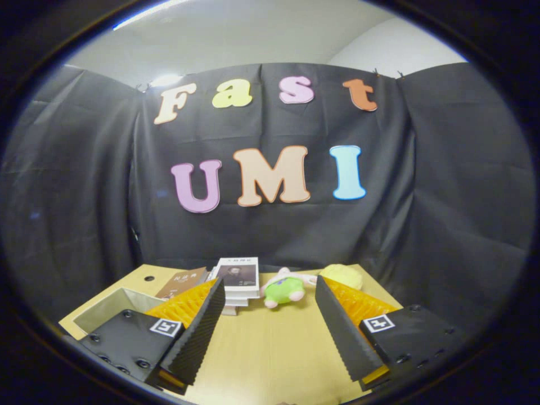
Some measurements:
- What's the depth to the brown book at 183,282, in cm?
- The depth is 57.4 cm.
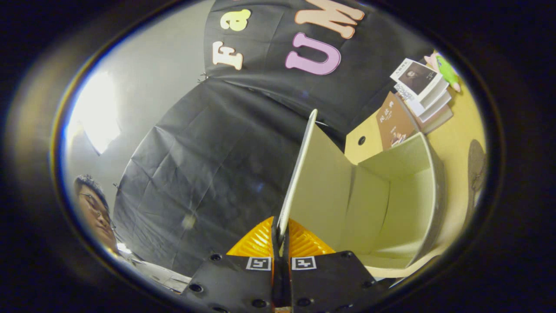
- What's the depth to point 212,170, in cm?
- The depth is 71.6 cm.
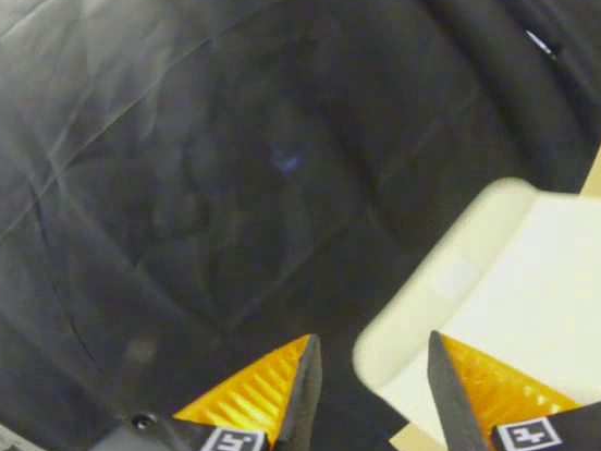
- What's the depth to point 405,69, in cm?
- The depth is 53.9 cm.
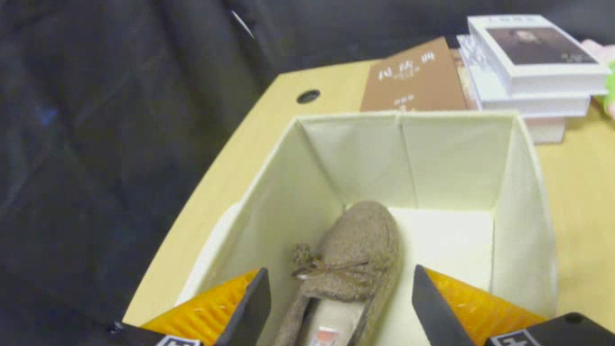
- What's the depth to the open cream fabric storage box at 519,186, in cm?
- The depth is 17.6 cm.
